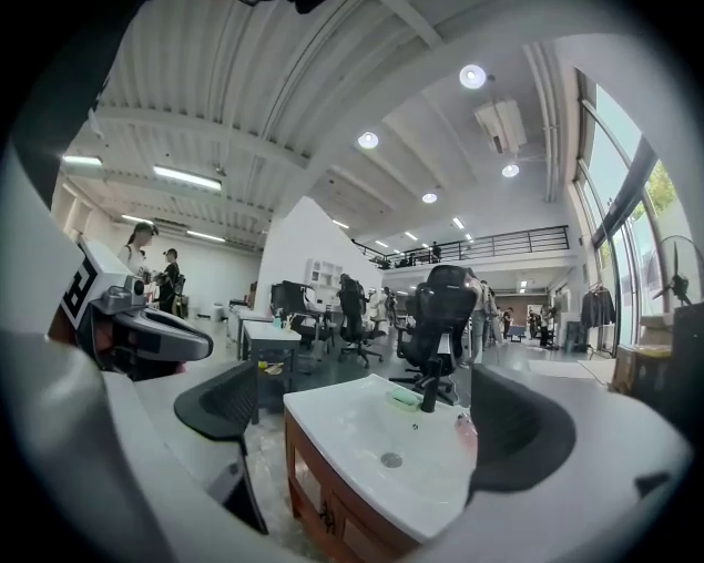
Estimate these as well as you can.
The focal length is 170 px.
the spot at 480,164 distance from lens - 4.23 m
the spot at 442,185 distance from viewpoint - 5.81 m
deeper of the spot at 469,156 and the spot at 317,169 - The spot at 469,156
